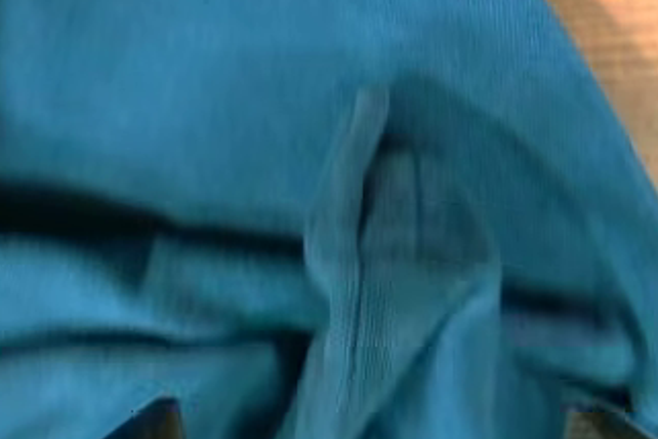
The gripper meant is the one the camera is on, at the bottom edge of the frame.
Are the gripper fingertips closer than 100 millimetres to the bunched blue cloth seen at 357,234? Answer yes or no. Yes.
